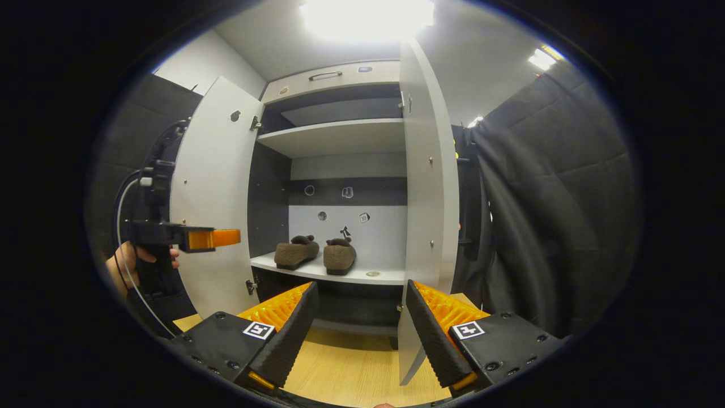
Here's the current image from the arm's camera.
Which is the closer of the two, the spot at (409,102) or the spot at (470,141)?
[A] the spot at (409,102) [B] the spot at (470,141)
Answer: A
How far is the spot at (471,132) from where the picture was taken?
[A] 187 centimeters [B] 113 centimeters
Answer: B
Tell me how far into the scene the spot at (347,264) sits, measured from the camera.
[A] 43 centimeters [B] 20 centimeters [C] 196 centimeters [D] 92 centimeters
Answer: A
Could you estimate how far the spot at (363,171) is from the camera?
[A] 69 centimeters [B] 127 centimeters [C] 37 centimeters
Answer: A
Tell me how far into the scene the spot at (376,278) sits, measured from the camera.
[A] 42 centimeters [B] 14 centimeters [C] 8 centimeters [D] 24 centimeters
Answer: A
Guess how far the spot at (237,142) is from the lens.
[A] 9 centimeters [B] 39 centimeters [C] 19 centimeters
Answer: B
